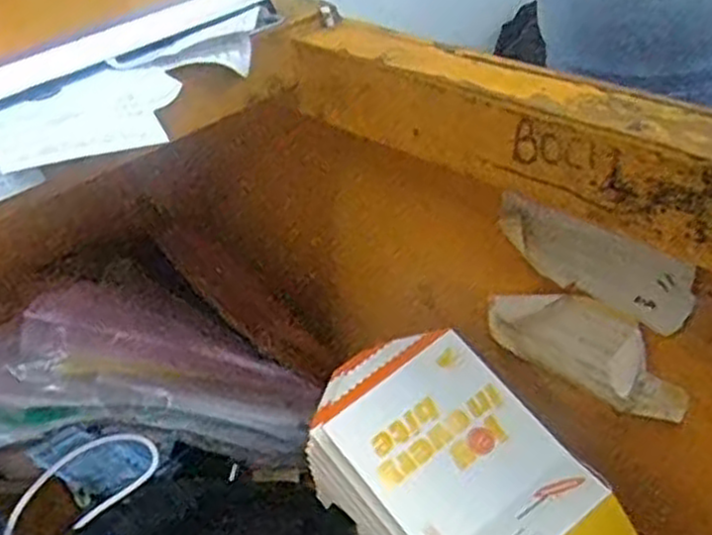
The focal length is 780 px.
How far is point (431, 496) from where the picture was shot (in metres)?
0.462

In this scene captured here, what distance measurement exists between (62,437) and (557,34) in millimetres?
659

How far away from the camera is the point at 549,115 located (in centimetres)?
35.1

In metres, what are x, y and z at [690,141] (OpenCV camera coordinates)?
(0.135, -0.051, 0.310)

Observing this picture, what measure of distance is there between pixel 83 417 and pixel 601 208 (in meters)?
0.402

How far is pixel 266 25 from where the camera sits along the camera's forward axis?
474 millimetres

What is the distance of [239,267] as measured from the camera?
69.8 centimetres

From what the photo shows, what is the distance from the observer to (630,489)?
1.630ft

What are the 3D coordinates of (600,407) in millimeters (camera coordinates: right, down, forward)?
(152, 87, 481)

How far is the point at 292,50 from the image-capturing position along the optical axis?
0.473 meters

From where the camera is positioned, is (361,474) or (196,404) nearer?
(361,474)

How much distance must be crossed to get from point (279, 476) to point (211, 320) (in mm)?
159

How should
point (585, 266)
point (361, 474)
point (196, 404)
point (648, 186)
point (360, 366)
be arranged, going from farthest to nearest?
point (196, 404) > point (360, 366) > point (361, 474) > point (585, 266) > point (648, 186)

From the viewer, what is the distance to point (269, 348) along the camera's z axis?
0.693 metres

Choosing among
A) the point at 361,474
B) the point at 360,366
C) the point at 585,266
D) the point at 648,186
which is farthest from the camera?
the point at 360,366

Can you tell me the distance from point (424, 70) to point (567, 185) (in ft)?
0.327

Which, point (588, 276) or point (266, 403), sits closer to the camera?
point (588, 276)

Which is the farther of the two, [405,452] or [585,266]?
[405,452]

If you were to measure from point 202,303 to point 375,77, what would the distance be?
0.348 meters

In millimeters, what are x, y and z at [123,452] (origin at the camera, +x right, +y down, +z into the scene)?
(-179, 142, 609)

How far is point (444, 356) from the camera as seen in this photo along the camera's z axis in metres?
0.506

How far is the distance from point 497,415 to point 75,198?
17.06 inches

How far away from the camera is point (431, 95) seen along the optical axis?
406 millimetres
